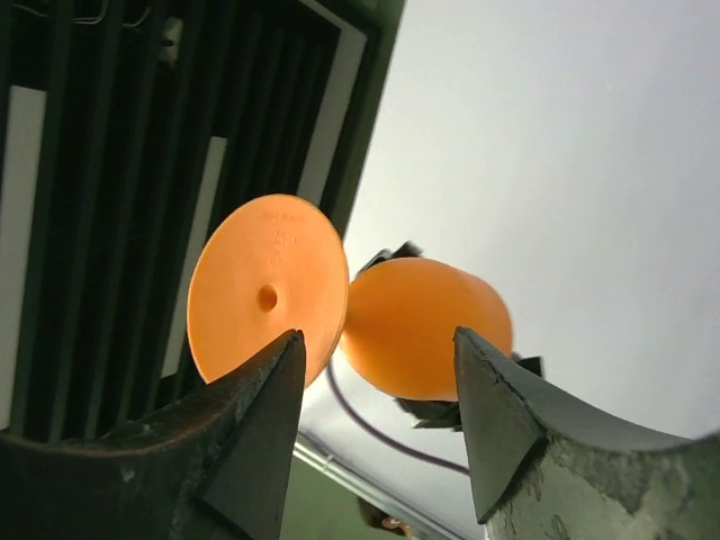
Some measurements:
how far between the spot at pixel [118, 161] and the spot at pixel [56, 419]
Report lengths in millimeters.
1018 mm
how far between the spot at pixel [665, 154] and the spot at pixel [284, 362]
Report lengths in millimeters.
727 mm
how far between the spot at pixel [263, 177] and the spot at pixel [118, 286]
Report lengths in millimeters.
813 mm
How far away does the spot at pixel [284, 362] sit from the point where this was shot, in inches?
4.6 in
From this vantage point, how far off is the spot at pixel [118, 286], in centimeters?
193.2 cm
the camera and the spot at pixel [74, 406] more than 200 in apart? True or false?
False
